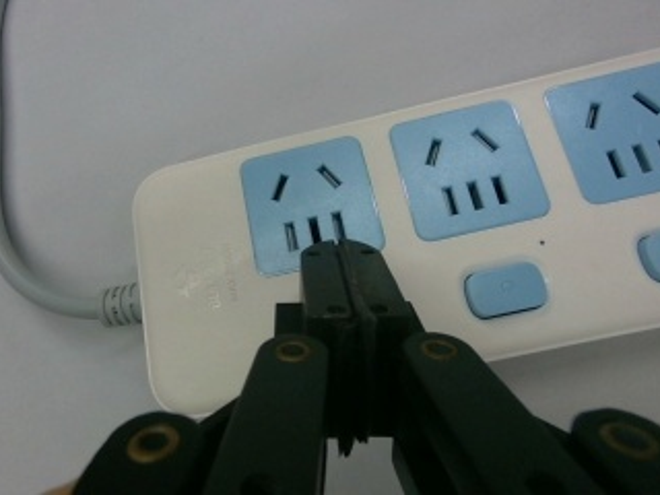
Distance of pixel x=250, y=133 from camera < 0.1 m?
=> No.
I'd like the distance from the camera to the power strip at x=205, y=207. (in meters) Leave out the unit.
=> 0.122
